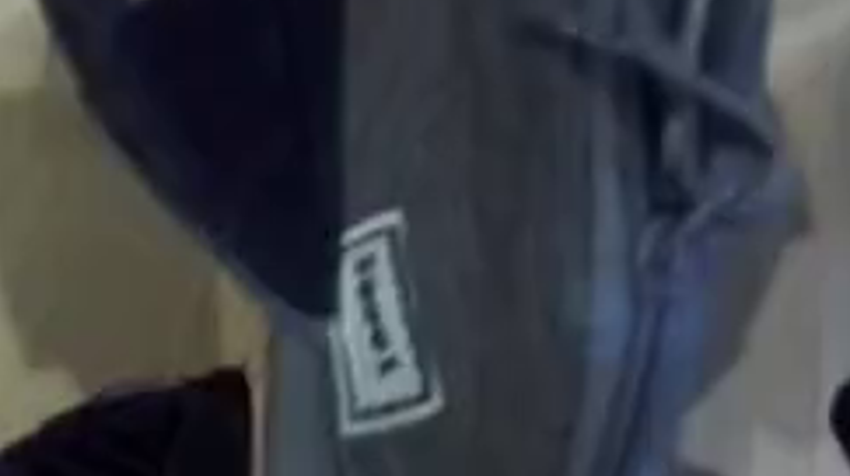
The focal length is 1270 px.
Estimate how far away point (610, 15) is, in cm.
19.3
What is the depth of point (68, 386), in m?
0.262
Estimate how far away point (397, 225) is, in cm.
21.6
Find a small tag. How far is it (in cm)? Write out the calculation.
Location: (390, 383)
Edges: (350, 228), (395, 430)
Size in pixels = sqrt((395 - 350)**2 + (430 - 228)**2) = 207 px
Real size ~ 3.7 cm
Distance = focal length * real size / size in pixels = 1270 * 3.7 / 207 = 22.7 cm
